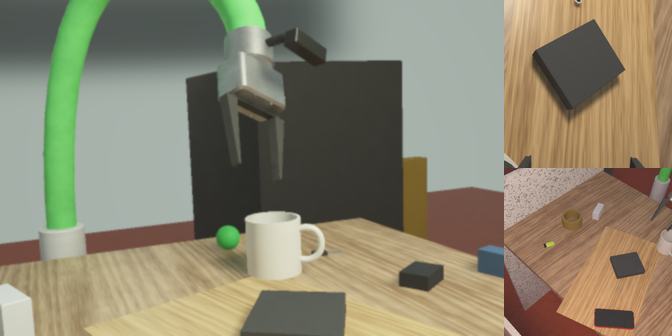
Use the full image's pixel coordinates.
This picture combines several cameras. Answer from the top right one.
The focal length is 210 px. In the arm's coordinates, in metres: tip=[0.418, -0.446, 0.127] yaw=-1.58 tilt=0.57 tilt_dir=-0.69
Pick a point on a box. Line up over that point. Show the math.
Box: pixel (579, 63)
Where the gripper would land: (533, 146)
Error right in the image ≈ 0.060 m
Error up in the image ≈ 0.128 m
Image right, in the arm's axes = (cos(yaw), sin(yaw)) = (cos(-1.58), sin(-1.58)) = (-0.009, -1.000)
Image up, in the arm's axes = (-sin(yaw), cos(yaw)) = (1.000, -0.009)
Move = error right × image right + error up × image up = 0.060 × (-0.009, -1.000) + 0.128 × (1.000, -0.009) = (0.127, -0.061) m
Goal = tip + move = (0.418, -0.446) + (0.127, -0.061) = (0.545, -0.507) m
Distance to move = √(0.127² + (-0.061)²) = 0.141 m
Already lined up (within 0.02 m)? 0.141 ≥ 0.02, so no
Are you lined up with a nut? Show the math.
Nut: pixel (577, 2)
Where the gripper would land: (533, 146)
Error right in the image ≈ 0.063 m
Error up in the image ≈ 0.249 m
Image right, in the arm's axes = (cos(yaw), sin(yaw)) = (cos(-1.58), sin(-1.58)) = (-0.009, -1.000)
Image up, in the arm's axes = (-sin(yaw), cos(yaw)) = (1.000, -0.009)
Move = error right × image right + error up × image up = 0.063 × (-0.009, -1.000) + 0.249 × (1.000, -0.009) = (0.248, -0.065) m
Goal = tip + move = (0.418, -0.446) + (0.248, -0.065) = (0.666, -0.511) m
Distance to move = √(0.248² + (-0.065)²) = 0.256 m
Lined up (within 0.02 m)? 0.256 ≥ 0.02, so no
